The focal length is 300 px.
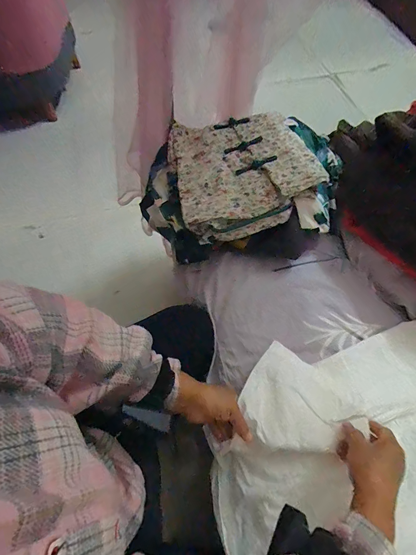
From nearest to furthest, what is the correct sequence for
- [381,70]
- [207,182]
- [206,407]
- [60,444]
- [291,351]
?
[60,444] → [206,407] → [291,351] → [207,182] → [381,70]

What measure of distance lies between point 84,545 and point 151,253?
3.430 feet

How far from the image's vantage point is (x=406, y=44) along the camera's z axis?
196.7cm

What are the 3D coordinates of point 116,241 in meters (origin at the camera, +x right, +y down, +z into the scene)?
(-0.364, -0.143, 1.194)

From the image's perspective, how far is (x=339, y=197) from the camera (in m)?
0.67

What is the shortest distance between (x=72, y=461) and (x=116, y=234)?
1.01 m

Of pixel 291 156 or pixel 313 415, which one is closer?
pixel 313 415

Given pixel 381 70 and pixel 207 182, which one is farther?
pixel 381 70

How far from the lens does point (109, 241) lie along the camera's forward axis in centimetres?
120.2

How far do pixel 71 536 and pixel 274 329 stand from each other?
0.43 metres

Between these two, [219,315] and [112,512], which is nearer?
[112,512]

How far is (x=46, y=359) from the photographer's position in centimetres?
29.0

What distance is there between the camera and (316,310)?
585mm

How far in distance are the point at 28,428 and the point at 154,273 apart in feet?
3.32

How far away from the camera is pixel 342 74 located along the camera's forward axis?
202.6 cm

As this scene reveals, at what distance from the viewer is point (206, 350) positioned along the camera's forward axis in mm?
607

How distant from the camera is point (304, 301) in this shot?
1.944ft

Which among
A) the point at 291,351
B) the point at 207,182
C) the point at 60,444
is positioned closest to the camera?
the point at 60,444

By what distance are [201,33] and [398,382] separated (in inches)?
27.60

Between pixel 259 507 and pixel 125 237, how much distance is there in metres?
0.98

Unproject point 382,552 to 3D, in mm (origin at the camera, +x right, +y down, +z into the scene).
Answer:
(168, 264, 288)

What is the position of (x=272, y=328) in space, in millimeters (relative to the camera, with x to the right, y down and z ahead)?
(124, 98, 577)

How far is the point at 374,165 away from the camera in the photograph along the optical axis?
2.000ft
